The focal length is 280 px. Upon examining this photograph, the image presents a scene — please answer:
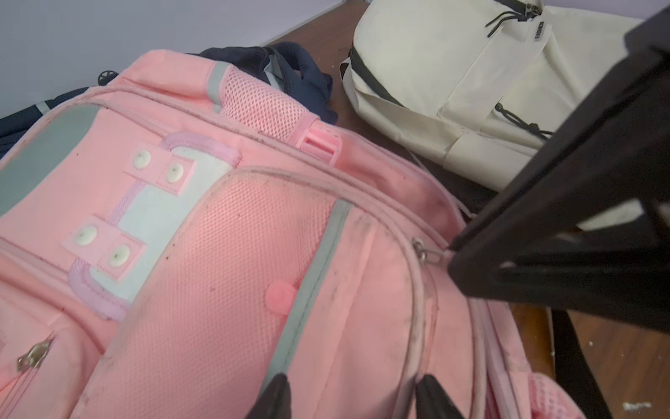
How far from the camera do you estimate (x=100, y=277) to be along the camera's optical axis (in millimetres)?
160

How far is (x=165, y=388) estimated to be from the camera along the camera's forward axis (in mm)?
121

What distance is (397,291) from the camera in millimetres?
113

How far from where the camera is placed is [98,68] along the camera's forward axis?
1.313ft

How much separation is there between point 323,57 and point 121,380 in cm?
45.6

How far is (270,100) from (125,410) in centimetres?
17.6

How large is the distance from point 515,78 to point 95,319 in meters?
0.378

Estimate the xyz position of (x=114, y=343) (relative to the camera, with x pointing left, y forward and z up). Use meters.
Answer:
(0.098, 0.133, -0.056)

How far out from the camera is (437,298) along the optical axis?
0.386 feet

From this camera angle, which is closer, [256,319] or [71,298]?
[256,319]

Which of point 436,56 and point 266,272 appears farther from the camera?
point 436,56

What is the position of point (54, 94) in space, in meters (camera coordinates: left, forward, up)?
(0.365, 0.384, 0.142)

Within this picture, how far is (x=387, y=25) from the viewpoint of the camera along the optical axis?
1.061 feet

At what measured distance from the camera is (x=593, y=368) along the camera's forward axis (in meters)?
0.190

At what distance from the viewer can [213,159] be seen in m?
0.176

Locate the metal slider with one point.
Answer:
(422,250)

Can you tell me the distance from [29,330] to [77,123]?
0.137 meters

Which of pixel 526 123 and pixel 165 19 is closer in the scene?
pixel 526 123
